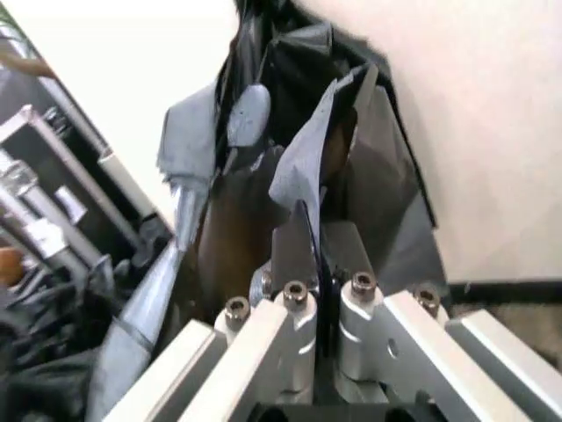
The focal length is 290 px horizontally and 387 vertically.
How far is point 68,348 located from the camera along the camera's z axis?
915mm

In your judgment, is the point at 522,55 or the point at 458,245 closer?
the point at 522,55

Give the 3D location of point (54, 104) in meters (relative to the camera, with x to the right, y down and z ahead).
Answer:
(-0.999, -0.363, 1.263)

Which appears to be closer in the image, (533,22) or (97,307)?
(533,22)

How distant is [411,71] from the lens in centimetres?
41.3

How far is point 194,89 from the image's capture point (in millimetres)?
576

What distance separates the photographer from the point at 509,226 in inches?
19.17

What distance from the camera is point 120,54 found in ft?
1.953

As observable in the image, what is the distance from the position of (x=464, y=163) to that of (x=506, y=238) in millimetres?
145

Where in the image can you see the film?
[307,167]

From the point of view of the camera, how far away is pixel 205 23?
0.491 meters

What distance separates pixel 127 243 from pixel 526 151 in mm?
1319

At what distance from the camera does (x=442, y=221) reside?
20.95 inches

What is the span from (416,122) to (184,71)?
430mm

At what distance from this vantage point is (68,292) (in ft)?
3.405

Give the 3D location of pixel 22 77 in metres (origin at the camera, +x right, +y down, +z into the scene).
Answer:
(-1.105, -0.436, 1.223)

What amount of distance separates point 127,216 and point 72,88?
0.622 m

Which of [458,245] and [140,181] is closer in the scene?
[458,245]
